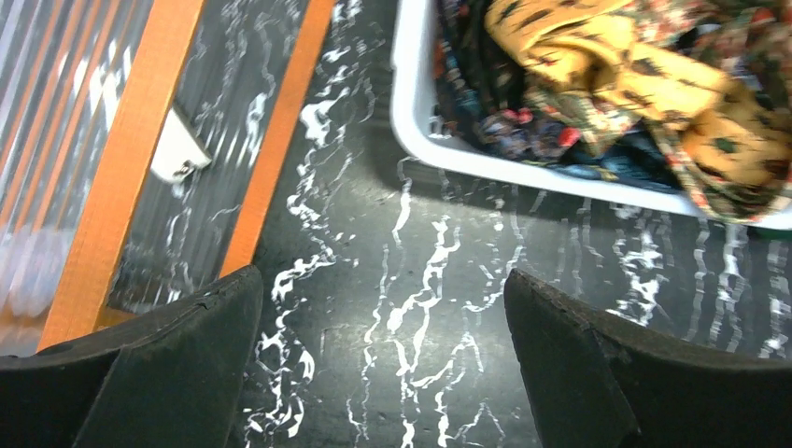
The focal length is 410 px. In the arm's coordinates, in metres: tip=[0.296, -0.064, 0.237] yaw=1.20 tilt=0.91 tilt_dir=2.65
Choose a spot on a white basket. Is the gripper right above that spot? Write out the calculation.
White basket: pixel (441, 149)
Where the gripper would land: (347, 253)
Offset right in the image ≈ 0.055 m
Offset up in the image ≈ 0.073 m
Image right, in the arm's axes = (cos(yaw), sin(yaw)) = (cos(1.20), sin(1.20)) = (0.362, 0.932)
Image up, in the arm's axes = (-sin(yaw), cos(yaw)) = (-0.932, 0.362)
Move = offset right * image right + offset up * image up = 0.055 * (0.362, 0.932) + 0.073 * (-0.932, 0.362) = (-0.048, 0.078) m
New position = tip + move = (0.296, -0.064) + (-0.048, 0.078) = (0.248, 0.014) m
Length of the move = sqrt((-0.048)^2 + 0.078^2) = 0.092 m
Lined up (within 0.02 m)? 0.092 >= 0.02, so no
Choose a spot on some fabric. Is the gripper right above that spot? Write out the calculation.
Fabric: pixel (592, 47)
Where the gripper would land: (347, 253)
Offset right in the image ≈ 0.141 m
Offset up in the image ≈ 0.133 m
Image right, in the arm's axes = (cos(yaw), sin(yaw)) = (cos(1.20), sin(1.20)) = (0.362, 0.932)
Image up, in the arm's axes = (-sin(yaw), cos(yaw)) = (-0.932, 0.362)
Move = offset right * image right + offset up * image up = 0.141 * (0.362, 0.932) + 0.133 * (-0.932, 0.362) = (-0.073, 0.180) m
New position = tip + move = (0.296, -0.064) + (-0.073, 0.180) = (0.223, 0.116) m
Length of the move = sqrt((-0.073)^2 + 0.180^2) = 0.194 m
Lined up (within 0.02 m)? 0.194 >= 0.02, so no
